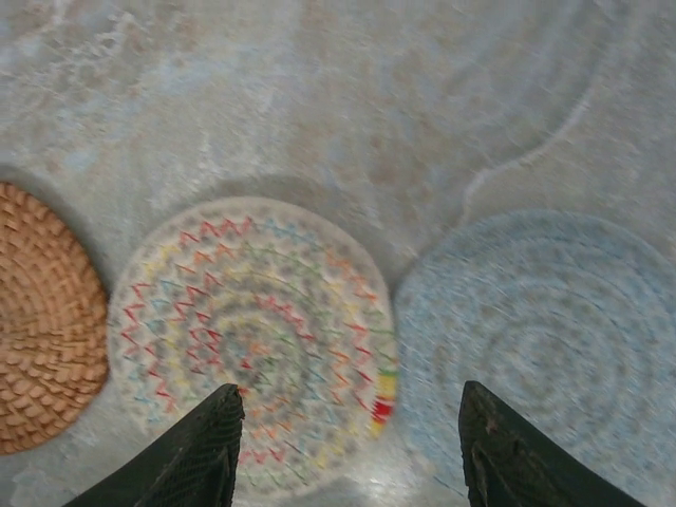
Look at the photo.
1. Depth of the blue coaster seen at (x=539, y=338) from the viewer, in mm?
134mm
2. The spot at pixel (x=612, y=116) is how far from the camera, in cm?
13.0cm
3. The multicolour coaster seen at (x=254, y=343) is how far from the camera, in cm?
14.3cm
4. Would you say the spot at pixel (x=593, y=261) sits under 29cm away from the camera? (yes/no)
Yes
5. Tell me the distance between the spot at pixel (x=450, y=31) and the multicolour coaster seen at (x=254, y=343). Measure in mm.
122mm
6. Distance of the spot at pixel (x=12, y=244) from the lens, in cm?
14.9cm
